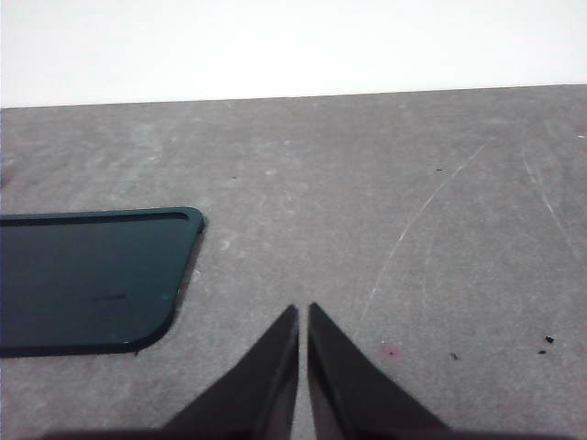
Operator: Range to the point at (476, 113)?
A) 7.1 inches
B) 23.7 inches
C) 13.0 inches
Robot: B
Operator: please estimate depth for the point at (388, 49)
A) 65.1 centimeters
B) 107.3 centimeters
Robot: A
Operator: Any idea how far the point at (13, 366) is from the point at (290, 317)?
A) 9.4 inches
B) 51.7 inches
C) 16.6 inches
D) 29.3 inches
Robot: A
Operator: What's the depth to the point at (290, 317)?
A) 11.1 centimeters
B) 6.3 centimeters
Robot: A
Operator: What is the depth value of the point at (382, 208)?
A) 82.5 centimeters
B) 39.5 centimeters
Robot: B
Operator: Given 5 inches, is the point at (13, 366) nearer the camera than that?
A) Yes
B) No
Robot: B
